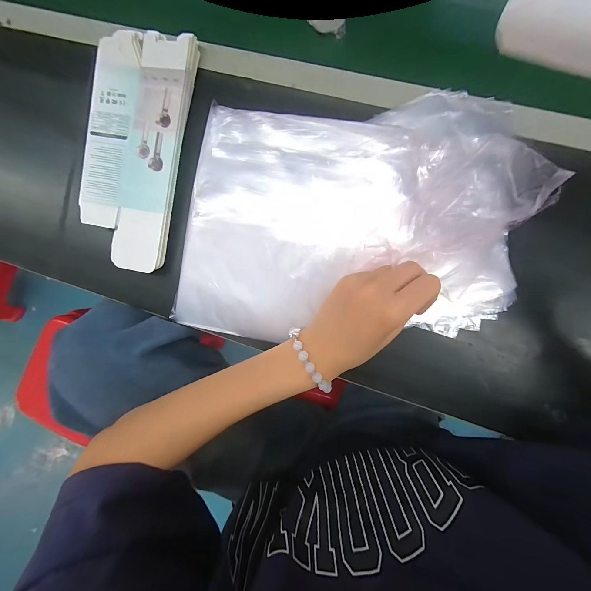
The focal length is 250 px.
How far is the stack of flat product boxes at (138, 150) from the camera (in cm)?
30.0
